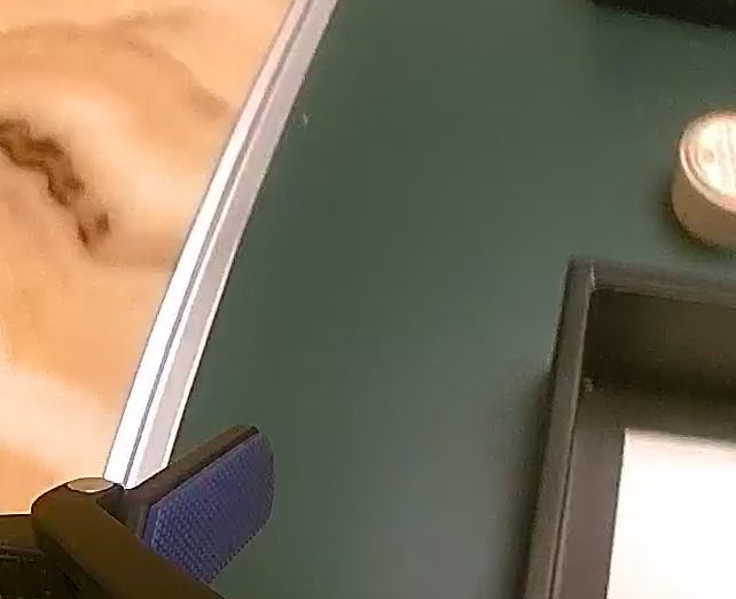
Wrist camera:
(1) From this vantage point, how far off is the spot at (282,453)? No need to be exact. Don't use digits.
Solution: Ten inches
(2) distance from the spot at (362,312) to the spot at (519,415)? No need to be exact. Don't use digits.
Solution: Two inches
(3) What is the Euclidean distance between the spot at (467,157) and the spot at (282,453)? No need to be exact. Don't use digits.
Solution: Five inches
